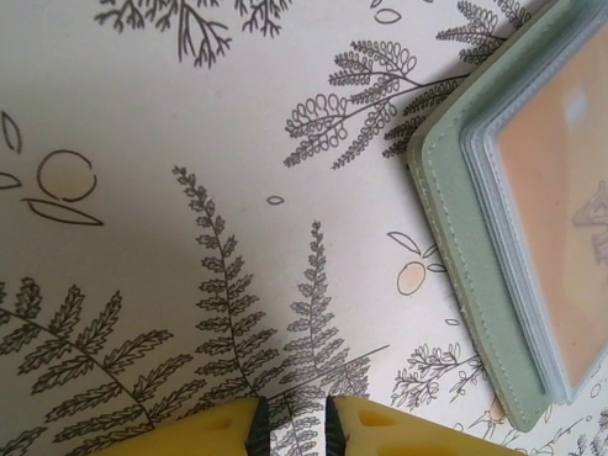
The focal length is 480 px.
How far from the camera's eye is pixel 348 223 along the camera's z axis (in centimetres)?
9.5

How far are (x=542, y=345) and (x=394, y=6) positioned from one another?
90 mm

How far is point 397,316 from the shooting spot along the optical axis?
0.357 ft

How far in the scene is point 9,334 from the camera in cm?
6.5

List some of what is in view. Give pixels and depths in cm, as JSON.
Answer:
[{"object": "card holder", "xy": [459, 208], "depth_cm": 9.5}, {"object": "orange card", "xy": [586, 180], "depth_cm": 11.6}]

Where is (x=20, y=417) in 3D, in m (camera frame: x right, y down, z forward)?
(-0.042, 0.028, 0.068)

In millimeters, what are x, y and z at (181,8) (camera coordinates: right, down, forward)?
(-17, -31, 69)

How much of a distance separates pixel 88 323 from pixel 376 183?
0.191 feet

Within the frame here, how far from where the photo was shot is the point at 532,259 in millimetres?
108

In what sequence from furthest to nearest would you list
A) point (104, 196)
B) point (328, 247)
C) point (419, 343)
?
point (419, 343) > point (328, 247) > point (104, 196)

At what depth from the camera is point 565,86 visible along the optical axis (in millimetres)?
103

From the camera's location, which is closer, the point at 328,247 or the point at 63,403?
the point at 63,403

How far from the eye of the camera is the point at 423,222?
10.6 centimetres

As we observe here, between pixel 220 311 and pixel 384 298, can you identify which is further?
pixel 384 298

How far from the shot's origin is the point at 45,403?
7.0 cm

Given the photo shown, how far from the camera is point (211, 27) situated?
0.07 metres

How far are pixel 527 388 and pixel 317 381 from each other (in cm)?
6.9

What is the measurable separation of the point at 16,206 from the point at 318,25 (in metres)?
0.06
